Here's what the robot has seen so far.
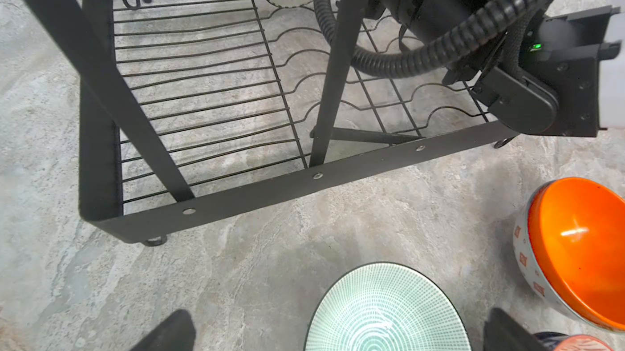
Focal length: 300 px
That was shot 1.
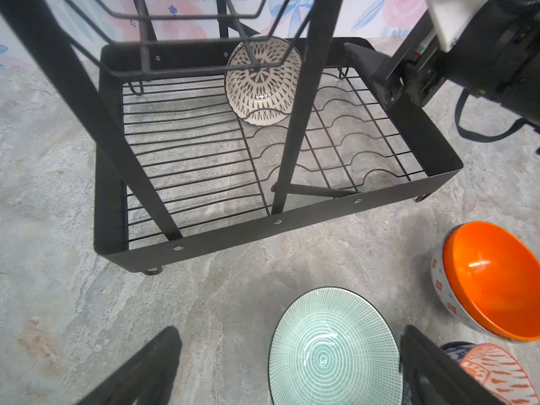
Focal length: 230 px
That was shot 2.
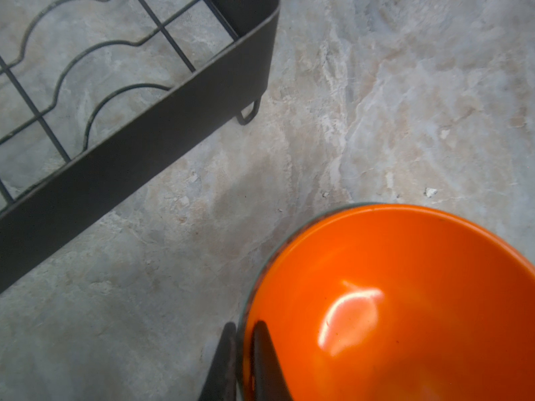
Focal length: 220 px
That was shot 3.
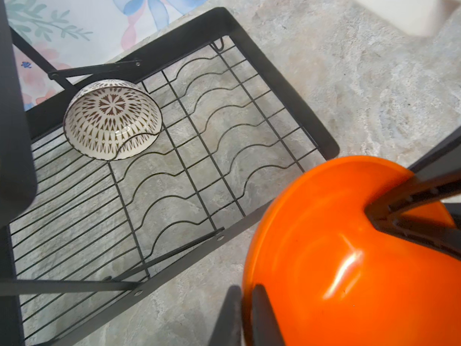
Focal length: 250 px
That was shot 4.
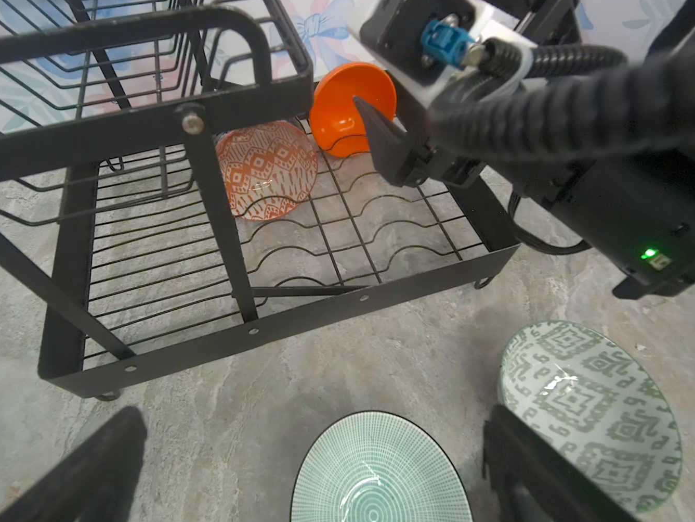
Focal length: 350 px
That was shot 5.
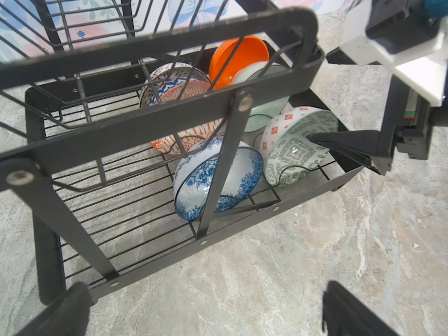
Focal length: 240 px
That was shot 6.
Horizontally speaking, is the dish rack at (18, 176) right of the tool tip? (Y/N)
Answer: N
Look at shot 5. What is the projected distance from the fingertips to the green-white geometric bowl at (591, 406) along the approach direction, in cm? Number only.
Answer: 13.0
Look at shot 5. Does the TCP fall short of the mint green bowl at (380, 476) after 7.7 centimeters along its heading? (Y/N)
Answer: Y
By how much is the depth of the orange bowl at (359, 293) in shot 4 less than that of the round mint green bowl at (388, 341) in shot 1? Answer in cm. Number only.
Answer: 9.8
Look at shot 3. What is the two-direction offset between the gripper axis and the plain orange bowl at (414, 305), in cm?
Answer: right: 8.2, then up: 0.1
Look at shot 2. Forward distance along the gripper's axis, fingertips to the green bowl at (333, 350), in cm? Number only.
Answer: 8.1
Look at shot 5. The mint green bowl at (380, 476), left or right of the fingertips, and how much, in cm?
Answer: right: 5.4
